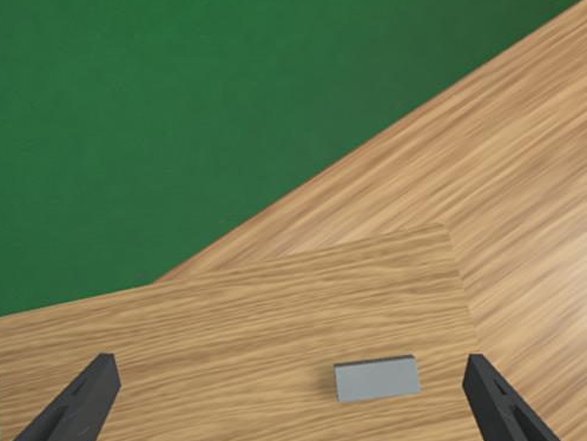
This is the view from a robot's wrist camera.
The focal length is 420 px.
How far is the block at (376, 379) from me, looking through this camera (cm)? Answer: approximately 33.8 cm
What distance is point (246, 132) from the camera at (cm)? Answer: approximately 123.7 cm
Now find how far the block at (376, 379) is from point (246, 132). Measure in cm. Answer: approximately 99.8 cm
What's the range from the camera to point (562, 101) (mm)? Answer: approximately 377 mm
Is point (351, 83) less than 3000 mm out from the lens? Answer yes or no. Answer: yes
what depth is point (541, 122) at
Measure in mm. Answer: approximately 376 mm
